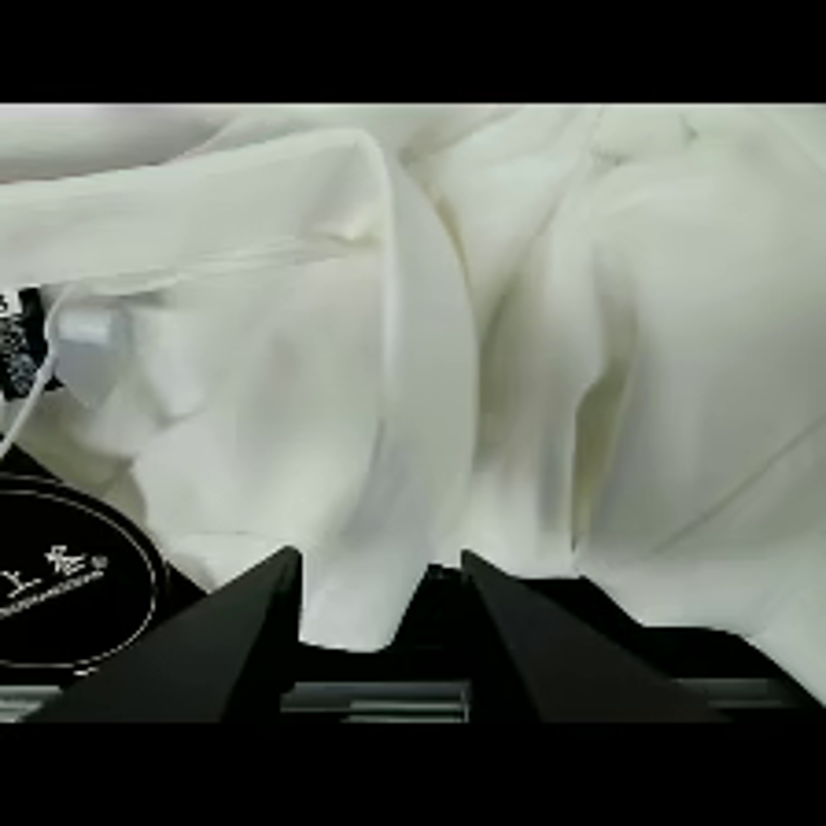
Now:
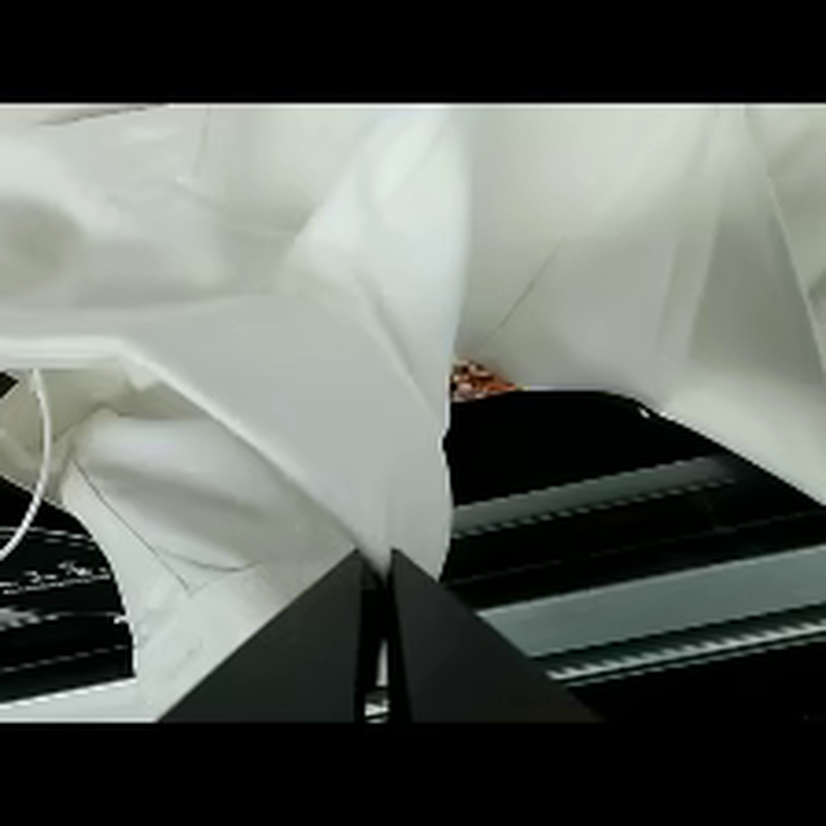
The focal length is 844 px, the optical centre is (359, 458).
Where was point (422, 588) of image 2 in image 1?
on the gripper
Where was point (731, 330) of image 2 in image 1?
out of view
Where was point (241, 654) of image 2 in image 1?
on the gripper
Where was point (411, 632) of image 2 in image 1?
on the gripper
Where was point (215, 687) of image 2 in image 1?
on the gripper
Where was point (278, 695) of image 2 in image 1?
on the gripper
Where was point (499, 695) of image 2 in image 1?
on the gripper
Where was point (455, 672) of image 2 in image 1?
on the gripper
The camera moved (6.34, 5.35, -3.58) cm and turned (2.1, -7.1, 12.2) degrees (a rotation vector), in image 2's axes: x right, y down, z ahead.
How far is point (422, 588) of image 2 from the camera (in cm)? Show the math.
Same point in image 1: it moves with the camera, so can't triangulate
Depth by eye ~ 17.0 cm
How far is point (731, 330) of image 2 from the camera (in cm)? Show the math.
Same point in image 1: out of view, so can't triangulate
Depth by eye ~ 26.5 cm
